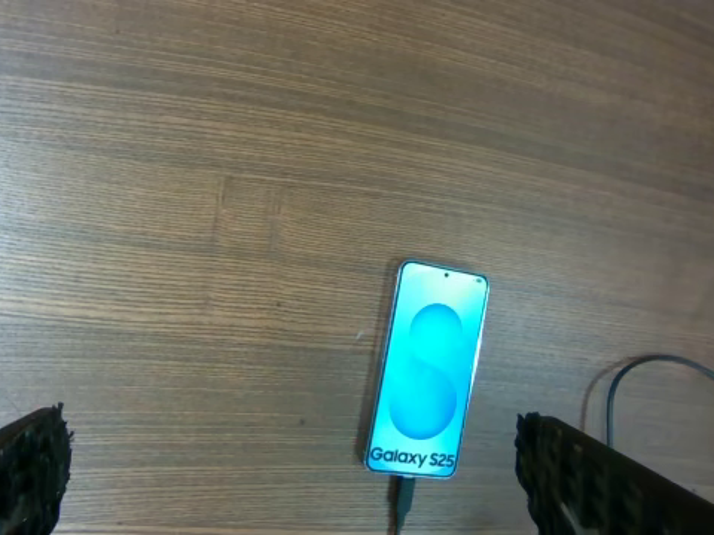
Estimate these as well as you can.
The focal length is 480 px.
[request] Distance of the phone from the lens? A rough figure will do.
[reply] Approx. 33 centimeters
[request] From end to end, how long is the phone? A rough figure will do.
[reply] Approx. 14 centimeters
